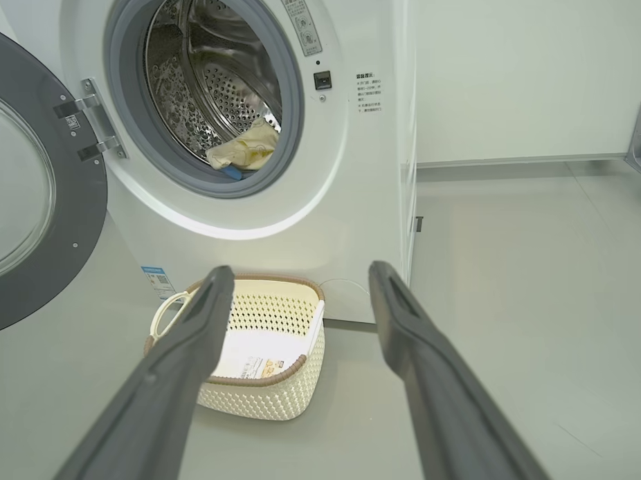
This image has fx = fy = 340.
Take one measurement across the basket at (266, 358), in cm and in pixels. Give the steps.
Real size: about 24.0 cm
Opposite edges: (248, 417), (292, 277)
Size in the image = sqrt((292 - 248)^2 + (417 - 277)^2) = 147 px
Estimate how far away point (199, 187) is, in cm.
62.2
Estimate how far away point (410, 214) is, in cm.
63.9
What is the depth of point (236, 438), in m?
0.548
